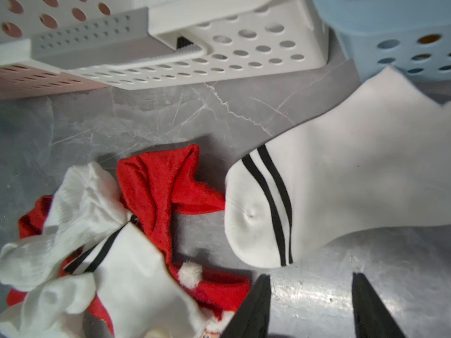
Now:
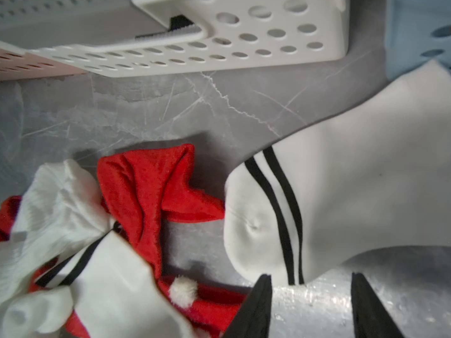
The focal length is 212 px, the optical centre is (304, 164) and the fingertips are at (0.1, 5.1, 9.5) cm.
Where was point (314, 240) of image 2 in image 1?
[302, 225]
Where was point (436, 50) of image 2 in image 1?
[388, 58]
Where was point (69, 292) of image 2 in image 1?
[93, 278]
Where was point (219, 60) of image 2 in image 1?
[219, 72]
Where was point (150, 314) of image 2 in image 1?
[162, 296]
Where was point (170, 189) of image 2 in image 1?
[178, 184]
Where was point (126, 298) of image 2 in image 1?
[141, 282]
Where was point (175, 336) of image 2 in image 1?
[183, 314]
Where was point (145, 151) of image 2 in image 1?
[157, 152]
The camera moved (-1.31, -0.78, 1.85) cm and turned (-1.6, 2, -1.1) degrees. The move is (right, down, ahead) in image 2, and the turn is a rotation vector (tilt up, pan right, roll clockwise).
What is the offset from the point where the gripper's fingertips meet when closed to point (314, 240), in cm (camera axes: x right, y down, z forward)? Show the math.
In image 1: (302, 225)
Lens distortion: small
With the camera's turn undone = (302, 225) rotated by (1.6, -2, 1.1) degrees = (294, 219)
Disparity in y = 219 - 240 = -21 px
Pixels from centre = 219 - 164 = 55 px
Depth = (focal length · move down - pixels from centre · move ahead) / disparity = (212 · (-0.78) - 55 · 1.85) / (-21) = (-165.36 - 101.75) / (-21) = -267.11 / (-21) = 12.7 cm
Right of the camera ≈ 0.6 cm
Down from the camera ≈ 4.2 cm
From the fingertips = (right, down, depth) - fingertips = (0.6, 4.2, 12.7) - (0.1, 5.1, 9.5) = (0.5, -0.9, 3.2) cm
Would closing now pinch that exact spot? no
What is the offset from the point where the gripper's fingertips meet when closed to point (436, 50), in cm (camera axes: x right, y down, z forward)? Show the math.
In image 1: (388, 58)
Lens distortion: small
With the camera's turn undone = (388, 58) rotated by (1.6, -2, 1.1) degrees = (383, 54)
Disparity in x = 383 - 436 = -53 px
Pixels from centre = 383 - 304 = 79 px
Depth = (focal length · move right - pixels from centre · move ahead) / disparity = (212 · (-1.31) - 79 · 1.85) / (-53) = (-277.72 - 146.15) / (-53) = -423.87 / (-53) = 8.0 cm
Right of the camera ≈ 4.9 cm
Down from the camera ≈ -4.0 cm
From the fingertips = (right, down, depth) - fingertips = (4.9, -4.0, 8.0) - (0.1, 5.1, 9.5) = (4.8, -9.1, -1.5) cm
Would closing now pinch that exact spot? no
